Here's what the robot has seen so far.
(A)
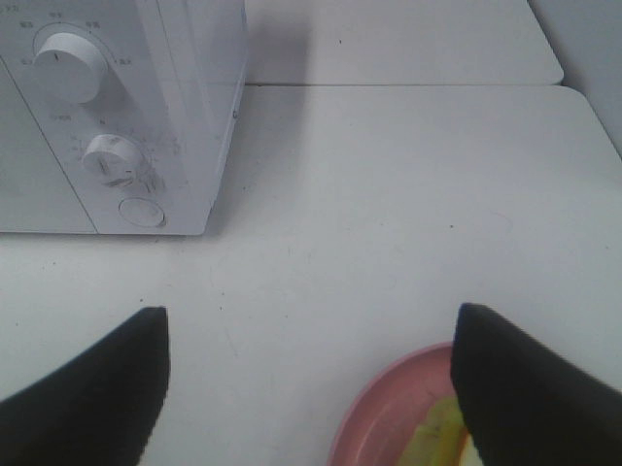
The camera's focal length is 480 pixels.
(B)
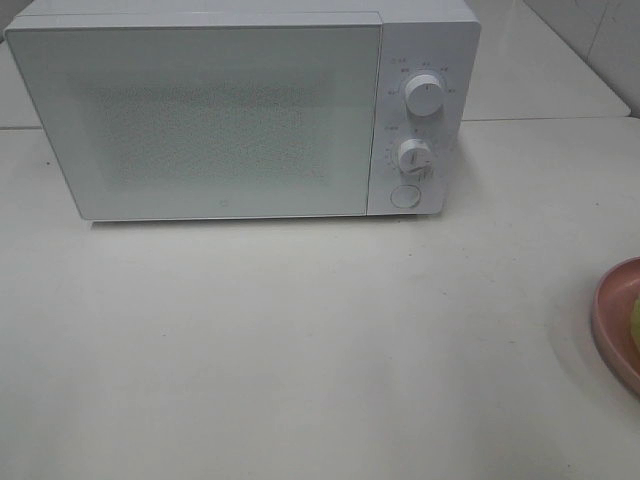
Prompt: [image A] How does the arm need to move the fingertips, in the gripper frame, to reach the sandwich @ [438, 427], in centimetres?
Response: Right: 8.0 cm, then down: 15.4 cm, then forward: 12.8 cm.

